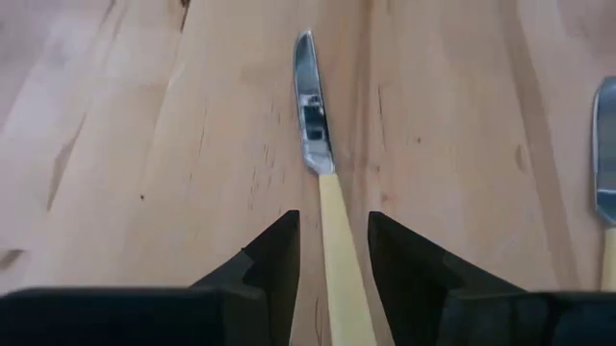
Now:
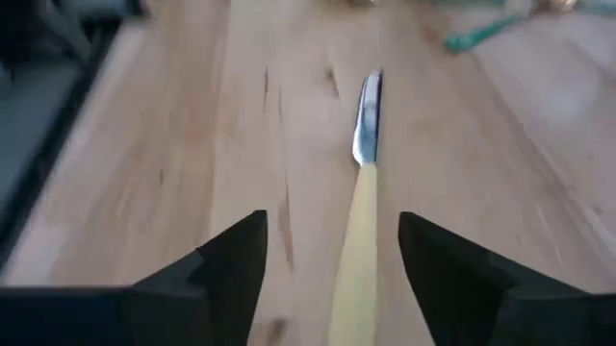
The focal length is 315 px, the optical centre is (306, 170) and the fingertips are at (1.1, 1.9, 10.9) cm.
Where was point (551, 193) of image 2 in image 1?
[351, 169]
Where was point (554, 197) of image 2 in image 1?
[351, 173]
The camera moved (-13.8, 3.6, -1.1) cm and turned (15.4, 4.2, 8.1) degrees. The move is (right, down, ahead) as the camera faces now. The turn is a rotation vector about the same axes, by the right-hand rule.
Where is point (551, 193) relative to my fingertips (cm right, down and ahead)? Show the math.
In image 1: (351, 169)
Lens distortion: small
Corrected for the turn = (351, 169) rotated by (-15.4, -4.2, -8.1) degrees = (334, 250)
Parallax in x = 334 - 551 = -217 px
Pixels from centre = 334 - 306 = 28 px
Depth = (focal length × move right - pixels from centre × move ahead) / parallax = (315 × (-13.8) - 28 × (-1.1)) / (-217) = (-4347 - (-30.8)) / (-217) = -4316.2 / (-217) = 19.9 cm
Right of the camera ≈ 15.7 cm
Down from the camera ≈ 1.5 cm
Offset = (right, down, depth) - fingertips = (15.7, 1.5, 19.9) - (1.1, 1.9, 10.9) = (14.6, -0.4, 9.0) cm
Between the fingers? no
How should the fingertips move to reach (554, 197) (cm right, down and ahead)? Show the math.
In image 1: (351, 173)
Lens distortion: small
Corrected for the turn = (351, 173) rotated by (-15.4, -4.2, -8.1) degrees = (335, 254)
Parallax in x = 335 - 554 = -219 px
Pixels from centre = 335 - 306 = 29 px
Depth = (focal length × move right - pixels from centre × move ahead) / parallax = (315 × (-13.8) - 29 × (-1.1)) / (-219) = (-4347 - (-31.9)) / (-219) = -4315.1 / (-219) = 19.7 cm
Right of the camera ≈ 15.7 cm
Down from the camera ≈ 1.7 cm
Offset = (right, down, depth) - fingertips = (15.7, 1.7, 19.7) - (1.1, 1.9, 10.9) = (14.6, -0.2, 8.8) cm
Between the fingers? no
